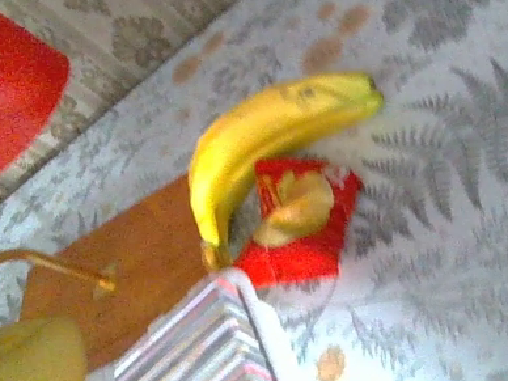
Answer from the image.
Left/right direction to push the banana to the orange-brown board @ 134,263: left.
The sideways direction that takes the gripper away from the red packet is right.
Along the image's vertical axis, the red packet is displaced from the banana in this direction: down.
